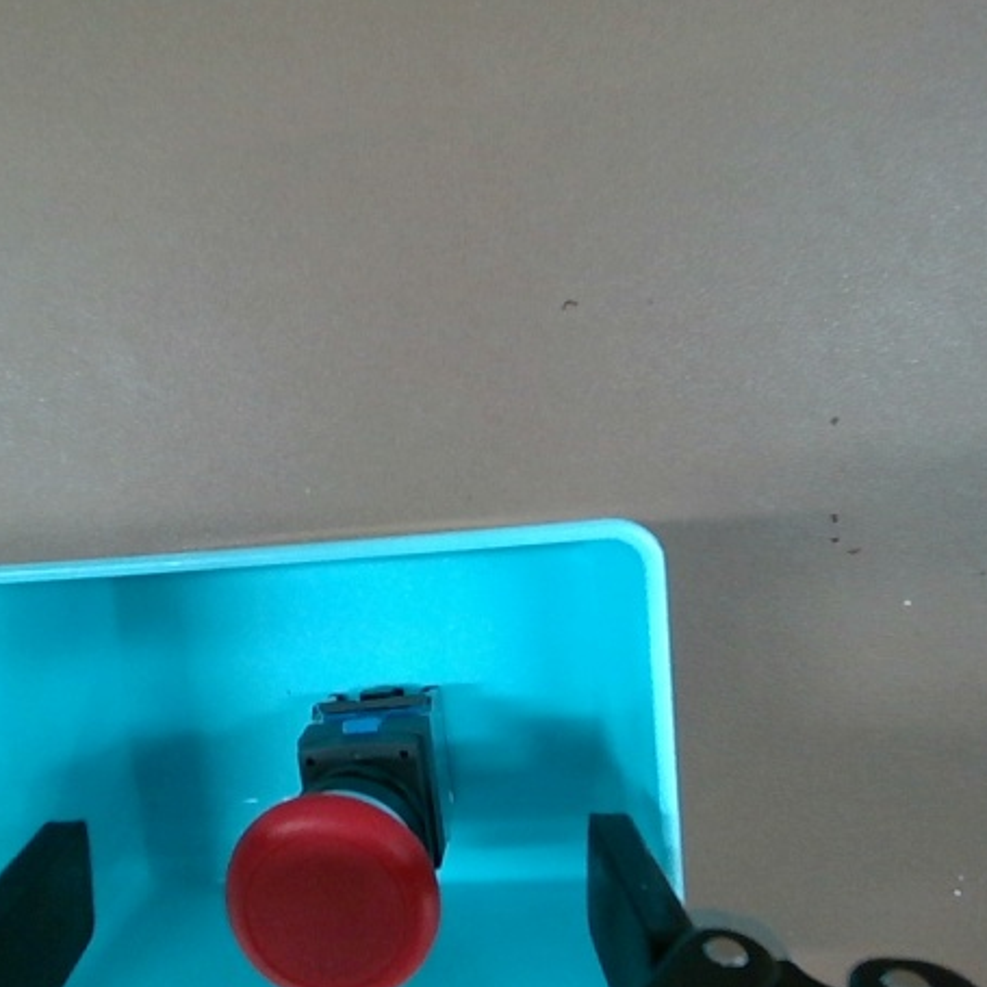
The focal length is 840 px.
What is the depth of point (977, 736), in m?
0.199
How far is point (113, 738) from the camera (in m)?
0.214
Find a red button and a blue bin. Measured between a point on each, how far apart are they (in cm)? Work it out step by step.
Red button: at (330, 879), depth ≈ 13.8 cm
Blue bin: at (133, 695), depth ≈ 22.1 cm
Offset across the image ≈ 6.0 cm
Depth offset = 22.1 − 13.8 = 8.3 cm
Straight-line distance = √(offset across the image² + depth offset²) = √(6.0² + 8.3²) = 10.2 cm
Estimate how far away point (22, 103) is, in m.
0.219
